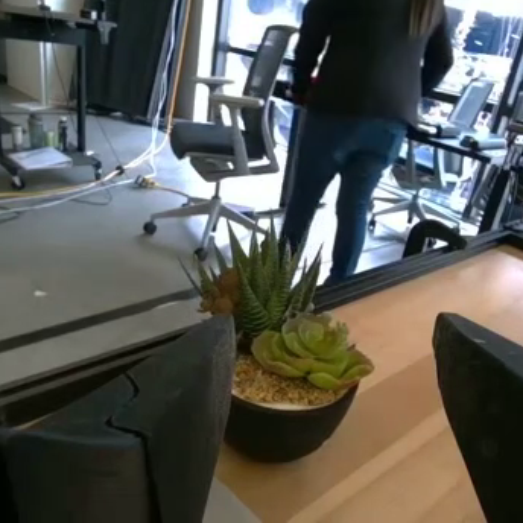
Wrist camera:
[request] How far in front of the end effector tip, along its axis, is the potted succulent at (301, 365) (centimeters)? A rough figure will do. Spell it out.
[reply] sixteen centimetres
[request] alignment move for the potted succulent at (301, 365) (centimeters)? A rough figure will do. Spell it out.
[reply] zero centimetres to the left, eleven centimetres down
